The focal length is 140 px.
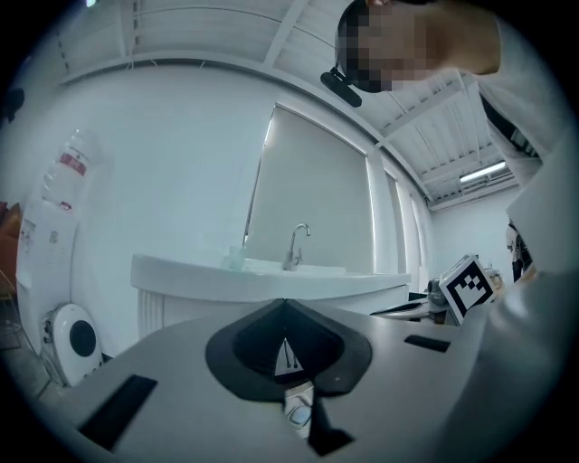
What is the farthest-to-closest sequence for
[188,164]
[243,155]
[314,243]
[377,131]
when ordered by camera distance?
1. [377,131]
2. [314,243]
3. [243,155]
4. [188,164]

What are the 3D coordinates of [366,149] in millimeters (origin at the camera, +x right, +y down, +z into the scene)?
(1186, -1229, 1700)

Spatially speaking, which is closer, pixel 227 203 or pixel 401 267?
pixel 227 203

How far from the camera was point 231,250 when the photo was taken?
1.864ft

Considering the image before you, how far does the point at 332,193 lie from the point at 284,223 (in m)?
0.639

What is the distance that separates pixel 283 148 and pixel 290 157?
0.368ft

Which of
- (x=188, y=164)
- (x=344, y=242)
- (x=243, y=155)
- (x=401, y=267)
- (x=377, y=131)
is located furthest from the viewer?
(x=401, y=267)

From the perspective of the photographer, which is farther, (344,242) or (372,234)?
(372,234)

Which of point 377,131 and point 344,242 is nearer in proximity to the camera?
point 344,242

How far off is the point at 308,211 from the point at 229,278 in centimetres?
99.4

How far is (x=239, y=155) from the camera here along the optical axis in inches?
30.47

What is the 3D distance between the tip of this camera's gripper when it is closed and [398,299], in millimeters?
632

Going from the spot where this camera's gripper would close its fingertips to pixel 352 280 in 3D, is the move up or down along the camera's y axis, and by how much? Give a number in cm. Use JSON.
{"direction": "down", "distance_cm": 7.0}

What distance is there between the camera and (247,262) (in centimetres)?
66.2

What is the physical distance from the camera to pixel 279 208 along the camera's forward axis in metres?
1.005

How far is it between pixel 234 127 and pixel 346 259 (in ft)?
4.711

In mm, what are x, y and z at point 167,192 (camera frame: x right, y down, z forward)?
(-627, -205, 563)

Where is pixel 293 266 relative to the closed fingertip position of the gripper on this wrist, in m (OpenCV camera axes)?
(0.024, 0.139, 0.620)

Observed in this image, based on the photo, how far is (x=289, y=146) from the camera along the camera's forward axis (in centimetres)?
117.3

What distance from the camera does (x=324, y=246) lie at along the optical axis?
112.2 centimetres

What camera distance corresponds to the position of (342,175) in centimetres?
143.0

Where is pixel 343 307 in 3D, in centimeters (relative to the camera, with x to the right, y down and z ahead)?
(14.5, 19.8, 31.5)

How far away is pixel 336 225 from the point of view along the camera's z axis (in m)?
1.231

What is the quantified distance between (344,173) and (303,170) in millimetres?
594

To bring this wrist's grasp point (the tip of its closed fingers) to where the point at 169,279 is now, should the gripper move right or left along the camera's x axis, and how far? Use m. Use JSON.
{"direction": "left", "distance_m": 0.170}

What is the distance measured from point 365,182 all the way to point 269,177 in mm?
1355

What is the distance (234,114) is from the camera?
0.815 m
